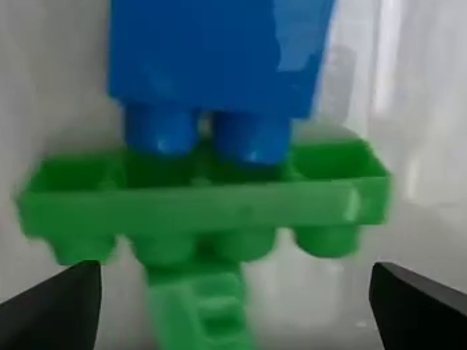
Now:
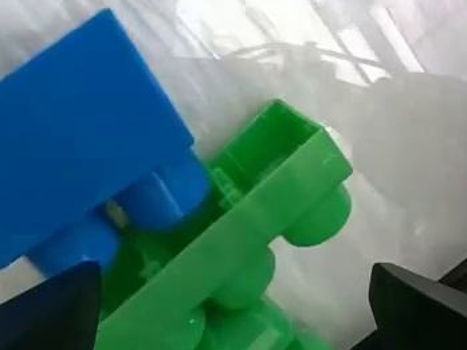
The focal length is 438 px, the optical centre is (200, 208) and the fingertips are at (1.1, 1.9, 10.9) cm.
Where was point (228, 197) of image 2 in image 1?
[293, 174]
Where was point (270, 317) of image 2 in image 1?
[240, 283]
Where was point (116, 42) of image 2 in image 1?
[321, 19]
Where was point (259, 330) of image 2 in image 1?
[226, 287]
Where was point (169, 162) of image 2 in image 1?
[274, 118]
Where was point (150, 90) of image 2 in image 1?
[311, 69]
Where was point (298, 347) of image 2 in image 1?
[241, 319]
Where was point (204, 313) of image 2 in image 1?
[197, 245]
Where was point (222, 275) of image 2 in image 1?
[235, 224]
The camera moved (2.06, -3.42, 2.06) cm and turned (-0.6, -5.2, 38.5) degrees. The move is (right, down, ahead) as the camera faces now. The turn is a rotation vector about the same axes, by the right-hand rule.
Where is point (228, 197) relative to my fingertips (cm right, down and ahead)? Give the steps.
Match in image 1: (293, 174)
Lens distortion: small
With the camera's turn undone = (293, 174) rotated by (0.6, 5.2, -38.5) degrees = (288, 104)
Disparity in y = 104 - 197 = -93 px
Pixels from centre = 104 - 208 = -104 px
Depth = (focal length × move down - pixels from centre × move ahead) / disparity = (438 × (-3.42) - (-104) × 2.06) / (-93) = (-1497.96 - (-214.24)) / (-93) = -1283.72 / (-93) = 13.8 cm
Right of the camera = (x - centre x) × depth / focal length = (228 - 200) × 13.8 / 438 = 0.9 cm
Down from the camera = (y - centre y) × depth / focal length = (197 - 208) × 13.8 / 438 = -0.3 cm
Offset = (right, down, depth) - fingertips = (0.9, -0.3, 13.8) - (1.1, 1.9, 10.9) = (-0.2, -2.2, 2.9) cm
Would the fingertips close on that exact spot? no
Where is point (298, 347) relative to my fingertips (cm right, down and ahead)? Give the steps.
Match in image 1: (241, 319)
Lens distortion: small
With the camera's turn undone = (241, 319) rotated by (0.6, 5.2, -38.5) degrees = (339, 253)
Disparity in y = 253 - 347 = -94 px
Pixels from centre = 253 - 208 = 45 px
Depth = (focal length × move down - pixels from centre × move ahead) / disparity = (438 × (-3.42) - 45 × 2.06) / (-94) = (-1497.96 - 92.7) / (-94) = -1590.66 / (-94) = 16.9 cm
Right of the camera = (x - centre x) × depth / focal length = (298 - 200) × 16.9 / 438 = 3.8 cm
Down from the camera = (y - centre y) × depth / focal length = (347 - 208) × 16.9 / 438 = 5.4 cm
Offset = (right, down, depth) - fingertips = (3.8, 5.4, 16.9) - (1.1, 1.9, 10.9) = (2.7, 3.5, 6.0) cm
Would the fingertips close on that exact spot? no
